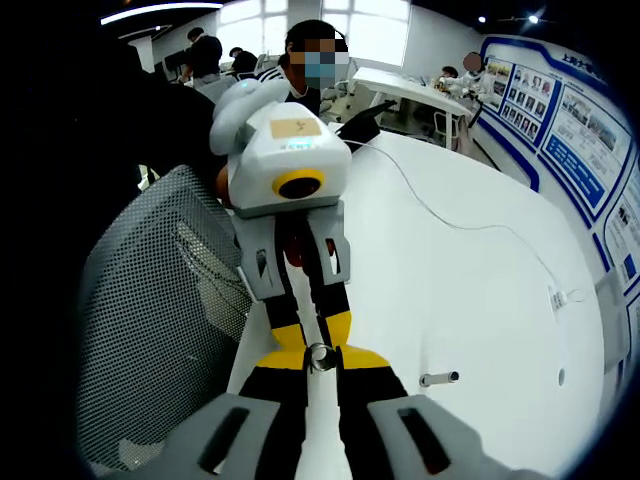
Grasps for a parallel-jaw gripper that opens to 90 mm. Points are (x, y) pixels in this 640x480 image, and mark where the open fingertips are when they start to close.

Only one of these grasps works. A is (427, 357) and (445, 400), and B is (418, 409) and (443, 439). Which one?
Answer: A

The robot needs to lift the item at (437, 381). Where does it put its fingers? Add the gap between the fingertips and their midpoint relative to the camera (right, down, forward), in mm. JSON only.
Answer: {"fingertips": [[437, 364], [437, 394]], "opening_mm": 34, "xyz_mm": [118, 137, 164]}

